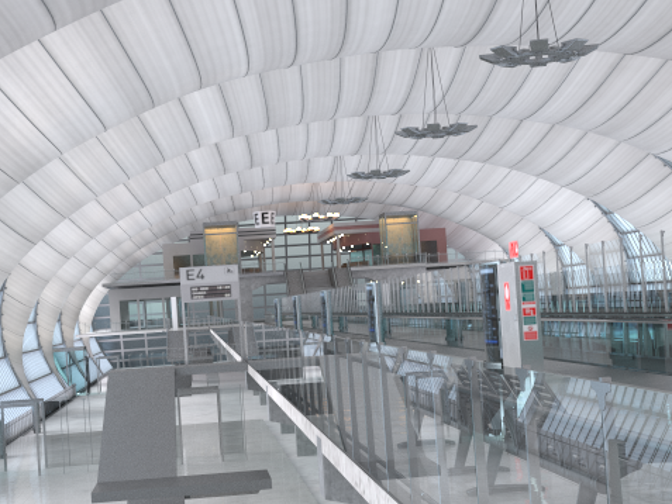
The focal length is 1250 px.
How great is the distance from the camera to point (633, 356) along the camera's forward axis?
17285 mm

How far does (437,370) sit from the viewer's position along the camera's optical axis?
6.75 m

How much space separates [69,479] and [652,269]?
3452 centimetres

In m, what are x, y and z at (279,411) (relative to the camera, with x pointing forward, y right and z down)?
(23.59, -1.07, 3.03)

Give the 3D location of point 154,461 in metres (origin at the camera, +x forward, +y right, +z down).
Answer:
(27.12, -3.96, 4.56)

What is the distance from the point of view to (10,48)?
1262 inches

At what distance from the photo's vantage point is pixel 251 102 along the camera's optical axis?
64.6 m

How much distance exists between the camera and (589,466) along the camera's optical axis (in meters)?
4.19

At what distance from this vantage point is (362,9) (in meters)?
46.9

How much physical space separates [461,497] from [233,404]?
46986 mm

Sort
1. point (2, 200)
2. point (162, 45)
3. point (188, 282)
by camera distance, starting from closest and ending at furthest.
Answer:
point (188, 282), point (162, 45), point (2, 200)

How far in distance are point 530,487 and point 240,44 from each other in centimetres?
4335

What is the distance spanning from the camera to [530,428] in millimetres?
4915

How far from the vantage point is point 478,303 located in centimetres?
3320

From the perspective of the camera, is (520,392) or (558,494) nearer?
(558,494)

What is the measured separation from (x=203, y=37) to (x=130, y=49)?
278 centimetres

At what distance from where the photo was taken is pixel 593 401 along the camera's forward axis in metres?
4.11

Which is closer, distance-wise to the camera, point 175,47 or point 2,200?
point 175,47

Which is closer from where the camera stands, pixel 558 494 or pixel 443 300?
pixel 558 494

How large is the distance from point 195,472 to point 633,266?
1233 inches

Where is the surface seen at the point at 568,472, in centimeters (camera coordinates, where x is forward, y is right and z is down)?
(444, 83, 79)

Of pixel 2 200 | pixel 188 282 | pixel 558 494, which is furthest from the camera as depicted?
pixel 2 200

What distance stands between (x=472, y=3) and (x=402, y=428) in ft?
136
